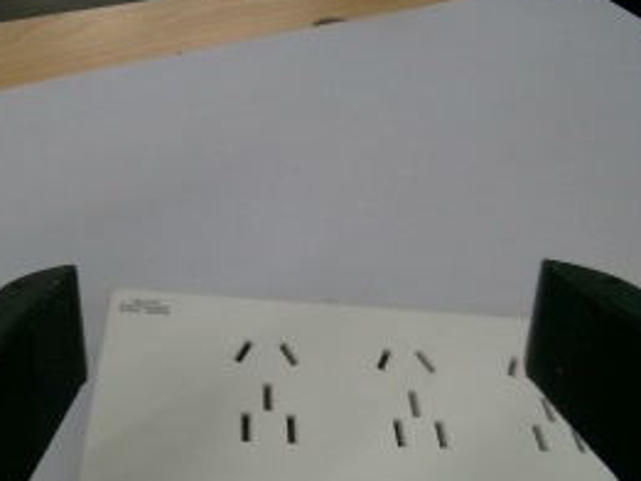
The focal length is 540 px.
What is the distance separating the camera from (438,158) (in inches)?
11.37

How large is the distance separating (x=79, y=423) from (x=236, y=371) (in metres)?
0.052

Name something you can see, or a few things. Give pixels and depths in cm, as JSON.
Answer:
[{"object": "power strip", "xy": [345, 452], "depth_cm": 14.5}]

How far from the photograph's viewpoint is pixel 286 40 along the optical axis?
33.1cm

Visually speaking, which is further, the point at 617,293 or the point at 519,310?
the point at 519,310

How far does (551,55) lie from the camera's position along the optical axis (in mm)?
404

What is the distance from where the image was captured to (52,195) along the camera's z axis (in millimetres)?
207

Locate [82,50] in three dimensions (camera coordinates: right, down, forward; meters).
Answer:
(-0.144, -0.115, 0.309)

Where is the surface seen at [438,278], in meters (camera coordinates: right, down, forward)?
(0.049, 0.016, 0.232)

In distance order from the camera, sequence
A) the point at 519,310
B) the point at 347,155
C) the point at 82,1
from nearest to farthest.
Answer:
the point at 519,310, the point at 347,155, the point at 82,1

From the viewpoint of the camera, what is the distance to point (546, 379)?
10.0 cm

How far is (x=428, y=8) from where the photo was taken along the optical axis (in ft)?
1.348

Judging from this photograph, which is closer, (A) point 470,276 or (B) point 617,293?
(B) point 617,293

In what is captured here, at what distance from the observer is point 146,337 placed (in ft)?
0.496

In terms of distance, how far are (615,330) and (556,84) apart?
0.331m

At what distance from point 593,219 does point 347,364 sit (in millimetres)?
183

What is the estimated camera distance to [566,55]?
1.342 feet

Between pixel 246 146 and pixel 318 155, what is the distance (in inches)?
1.39
